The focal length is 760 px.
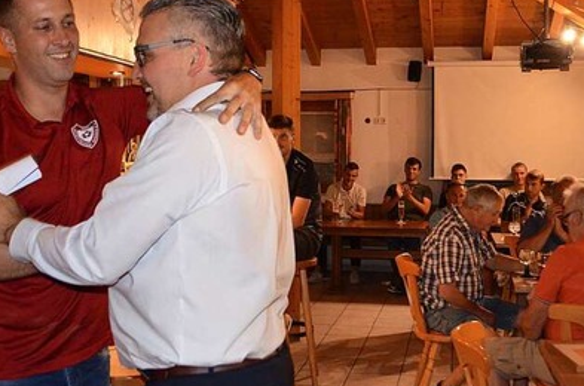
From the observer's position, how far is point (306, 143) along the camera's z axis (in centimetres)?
1048

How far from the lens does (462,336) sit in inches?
101

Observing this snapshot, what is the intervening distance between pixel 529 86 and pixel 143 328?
8.95 m

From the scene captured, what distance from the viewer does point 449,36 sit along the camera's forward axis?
9780 millimetres

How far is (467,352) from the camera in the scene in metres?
2.44

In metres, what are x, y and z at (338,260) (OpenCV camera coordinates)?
(0.49, 0.71, 8.04)

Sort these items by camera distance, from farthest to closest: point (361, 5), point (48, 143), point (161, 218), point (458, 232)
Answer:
point (361, 5), point (458, 232), point (48, 143), point (161, 218)

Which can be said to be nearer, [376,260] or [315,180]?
[315,180]

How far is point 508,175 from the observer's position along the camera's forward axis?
31.4ft

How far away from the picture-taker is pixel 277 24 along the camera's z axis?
6.09 m

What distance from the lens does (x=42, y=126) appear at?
1.74 meters

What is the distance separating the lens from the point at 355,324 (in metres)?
6.56

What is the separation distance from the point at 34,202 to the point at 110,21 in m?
2.50

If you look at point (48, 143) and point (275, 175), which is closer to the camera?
point (275, 175)

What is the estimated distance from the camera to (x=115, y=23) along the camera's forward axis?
4015mm

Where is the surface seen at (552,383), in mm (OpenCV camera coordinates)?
(1139, 836, 3304)

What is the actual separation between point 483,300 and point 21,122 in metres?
3.28

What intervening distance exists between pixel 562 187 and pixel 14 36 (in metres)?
4.43

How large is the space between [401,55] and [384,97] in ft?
2.04

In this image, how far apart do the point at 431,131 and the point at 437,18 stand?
1.44 m

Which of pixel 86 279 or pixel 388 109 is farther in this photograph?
pixel 388 109

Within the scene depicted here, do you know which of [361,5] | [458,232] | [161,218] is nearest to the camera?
[161,218]

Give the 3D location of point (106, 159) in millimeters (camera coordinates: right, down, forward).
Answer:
(-444, -81, 1843)
